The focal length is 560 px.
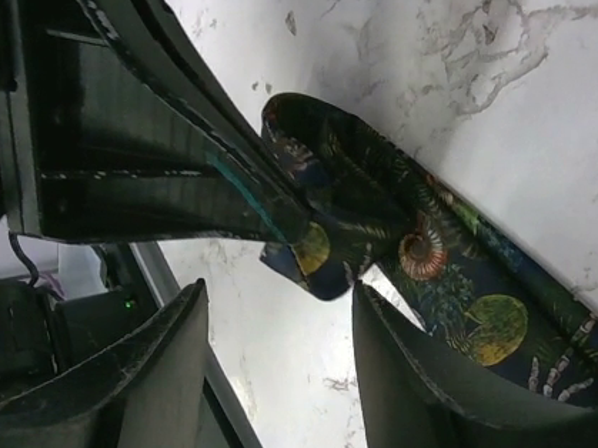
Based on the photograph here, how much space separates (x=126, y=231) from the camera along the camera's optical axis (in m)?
0.170

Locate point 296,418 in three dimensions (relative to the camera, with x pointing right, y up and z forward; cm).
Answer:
(-0.2, -9.9, 28.4)

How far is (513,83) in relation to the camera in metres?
0.155

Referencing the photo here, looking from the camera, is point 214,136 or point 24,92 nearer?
point 24,92

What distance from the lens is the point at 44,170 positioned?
14.8 cm

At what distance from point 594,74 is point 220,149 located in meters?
0.098

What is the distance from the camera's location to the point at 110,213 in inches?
6.70

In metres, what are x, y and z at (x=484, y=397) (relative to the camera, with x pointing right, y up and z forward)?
(0.025, -0.024, 0.076)

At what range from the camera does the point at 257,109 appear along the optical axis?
27.1 centimetres

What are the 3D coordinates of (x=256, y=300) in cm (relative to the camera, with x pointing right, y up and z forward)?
(-2.3, -4.1, 30.2)

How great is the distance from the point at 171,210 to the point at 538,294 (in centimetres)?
10.9

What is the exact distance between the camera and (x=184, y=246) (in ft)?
1.240

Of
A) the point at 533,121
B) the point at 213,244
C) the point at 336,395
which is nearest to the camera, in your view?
the point at 533,121

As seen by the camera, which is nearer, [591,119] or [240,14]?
[591,119]

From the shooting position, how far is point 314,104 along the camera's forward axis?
0.687ft

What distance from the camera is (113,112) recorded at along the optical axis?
150 millimetres

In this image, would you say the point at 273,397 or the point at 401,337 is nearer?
the point at 401,337

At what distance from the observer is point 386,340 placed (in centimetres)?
10.3

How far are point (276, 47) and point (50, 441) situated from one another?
224 mm

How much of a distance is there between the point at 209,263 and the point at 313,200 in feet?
0.589

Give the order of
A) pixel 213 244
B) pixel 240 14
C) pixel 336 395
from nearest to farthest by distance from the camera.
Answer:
pixel 336 395
pixel 240 14
pixel 213 244

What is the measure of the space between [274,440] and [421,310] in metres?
0.163

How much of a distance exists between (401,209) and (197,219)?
6.7 centimetres
